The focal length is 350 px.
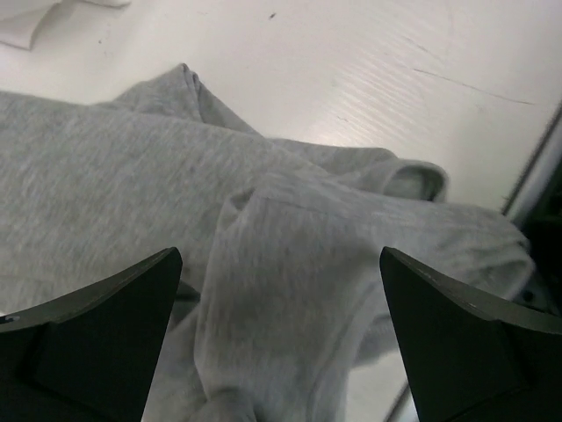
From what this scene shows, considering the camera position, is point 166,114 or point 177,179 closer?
point 177,179

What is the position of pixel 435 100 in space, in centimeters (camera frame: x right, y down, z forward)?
(9.4, -7.2, 21.2)

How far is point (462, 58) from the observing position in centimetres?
21.4

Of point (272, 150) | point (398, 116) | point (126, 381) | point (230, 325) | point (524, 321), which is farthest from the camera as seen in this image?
point (398, 116)

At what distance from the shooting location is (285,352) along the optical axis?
0.512ft

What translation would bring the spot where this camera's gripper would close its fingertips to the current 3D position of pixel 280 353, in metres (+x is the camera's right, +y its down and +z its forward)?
(0.001, 0.045, 0.007)

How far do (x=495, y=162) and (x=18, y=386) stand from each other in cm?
23.8

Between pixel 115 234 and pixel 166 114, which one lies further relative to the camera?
pixel 166 114

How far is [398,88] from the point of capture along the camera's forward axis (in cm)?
21.3

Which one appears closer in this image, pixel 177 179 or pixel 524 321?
pixel 524 321

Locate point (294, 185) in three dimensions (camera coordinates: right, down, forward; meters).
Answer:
(0.005, -0.013, 0.147)

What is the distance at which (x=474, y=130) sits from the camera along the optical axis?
0.688ft

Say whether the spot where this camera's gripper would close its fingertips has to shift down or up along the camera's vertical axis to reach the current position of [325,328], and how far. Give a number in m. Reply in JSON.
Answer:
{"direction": "down", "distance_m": 0.033}

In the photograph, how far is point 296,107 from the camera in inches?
8.41

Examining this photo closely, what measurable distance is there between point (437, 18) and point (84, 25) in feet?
0.75

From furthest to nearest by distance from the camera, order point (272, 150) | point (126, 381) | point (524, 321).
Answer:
1. point (272, 150)
2. point (126, 381)
3. point (524, 321)

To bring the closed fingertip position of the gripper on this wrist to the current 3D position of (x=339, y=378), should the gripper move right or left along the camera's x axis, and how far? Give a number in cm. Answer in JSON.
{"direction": "right", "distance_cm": 2.8}

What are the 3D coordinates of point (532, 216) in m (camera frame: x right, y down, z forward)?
(0.143, 0.000, 0.195)

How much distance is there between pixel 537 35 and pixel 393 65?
0.09 metres

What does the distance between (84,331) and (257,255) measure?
0.245 ft

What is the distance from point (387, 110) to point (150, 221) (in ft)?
0.50

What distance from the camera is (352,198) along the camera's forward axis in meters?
0.16

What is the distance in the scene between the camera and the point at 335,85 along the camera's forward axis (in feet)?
0.70

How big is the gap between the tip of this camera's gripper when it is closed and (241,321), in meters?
0.03

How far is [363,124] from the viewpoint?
8.34 inches

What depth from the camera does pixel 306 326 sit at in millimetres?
153

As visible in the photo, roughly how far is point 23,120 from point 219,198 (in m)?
0.10
